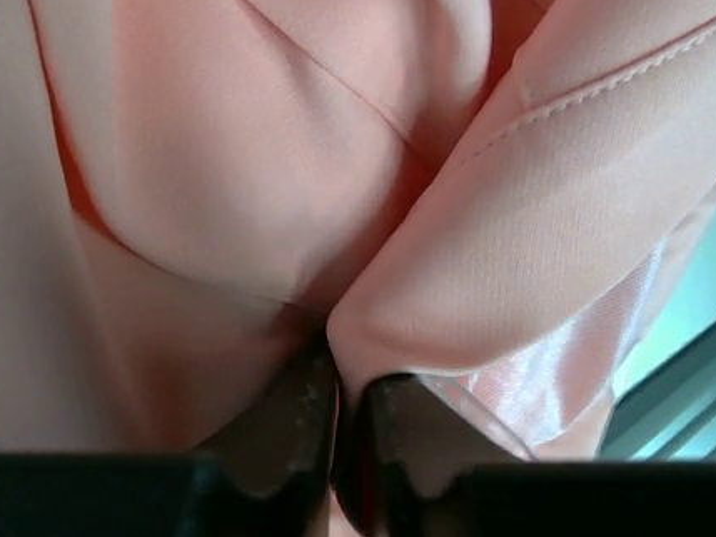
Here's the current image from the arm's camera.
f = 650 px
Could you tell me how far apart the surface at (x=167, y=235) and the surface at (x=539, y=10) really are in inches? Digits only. 3.4
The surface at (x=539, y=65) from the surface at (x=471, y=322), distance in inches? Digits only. 1.9
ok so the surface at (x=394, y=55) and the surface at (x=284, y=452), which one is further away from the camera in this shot surface at (x=394, y=55)
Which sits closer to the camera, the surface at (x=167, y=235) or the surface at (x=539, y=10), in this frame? surface at (x=167, y=235)
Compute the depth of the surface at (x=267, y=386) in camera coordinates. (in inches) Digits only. 5.0
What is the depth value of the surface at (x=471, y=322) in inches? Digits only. 4.8
